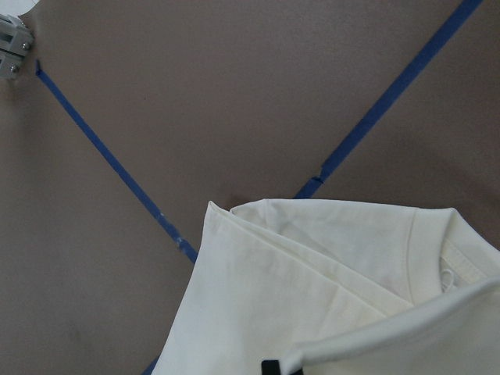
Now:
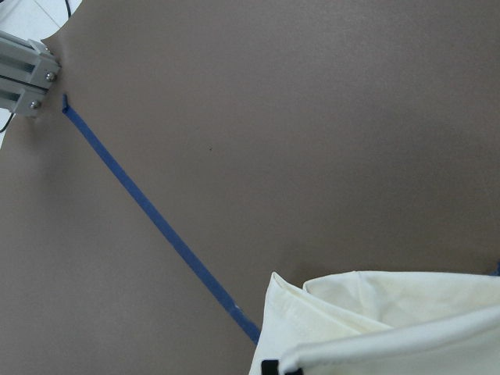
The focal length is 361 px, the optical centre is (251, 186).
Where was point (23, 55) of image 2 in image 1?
[4, 27]
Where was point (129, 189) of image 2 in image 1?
[86, 133]
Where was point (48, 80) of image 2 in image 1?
[24, 48]
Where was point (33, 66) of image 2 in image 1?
[11, 37]
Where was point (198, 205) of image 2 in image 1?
[136, 142]
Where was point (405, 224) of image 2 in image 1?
[268, 145]
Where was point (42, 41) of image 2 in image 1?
[19, 17]
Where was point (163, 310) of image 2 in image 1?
[111, 223]
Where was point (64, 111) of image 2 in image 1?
[37, 73]
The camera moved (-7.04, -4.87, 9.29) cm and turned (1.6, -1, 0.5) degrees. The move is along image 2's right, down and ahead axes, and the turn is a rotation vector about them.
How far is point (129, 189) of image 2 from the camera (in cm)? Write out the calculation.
In image 1: (86, 133)
Lens distortion: small
With the camera's turn undone = (86, 133) rotated by (-1.6, 1, -0.5) degrees = (94, 145)
Parallax in y = 145 − 189 = -44 px
Pixels from centre = 145 − 186 = -41 px
Depth = (focal length × move down − pixels from centre × move ahead) ÷ parallax = (361 × (-4.87) − (-41) × 9.29) ÷ (-44) = (-1758.07 − (-380.89)) ÷ (-44) = -1377.18 ÷ (-44) = 31.3 cm
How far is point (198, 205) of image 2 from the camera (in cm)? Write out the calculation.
In image 1: (136, 142)
Lens distortion: small
With the camera's turn undone = (136, 142) rotated by (-1.6, 1, -0.5) degrees = (143, 153)
Parallax in x = 143 − 198 = -55 px
Pixels from centre = 143 − 251 = -108 px
Depth = (focal length × move right − pixels from centre × move ahead) ÷ parallax = (361 × (-7.04) − (-108) × 9.29) ÷ (-55) = (-2541.44 − (-1003.32)) ÷ (-55) = -1538.12 ÷ (-55) = 28.0 cm
